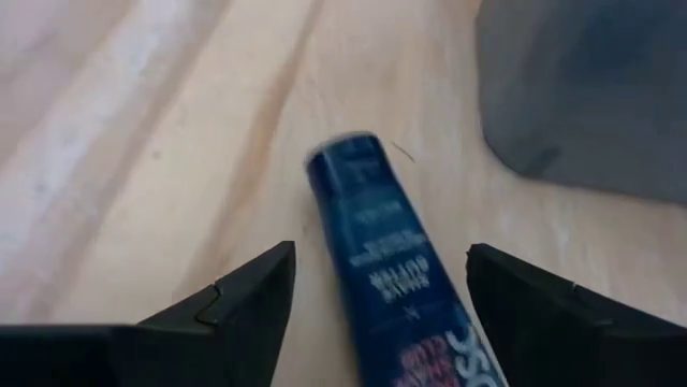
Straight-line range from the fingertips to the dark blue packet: 0.6 centimeters.
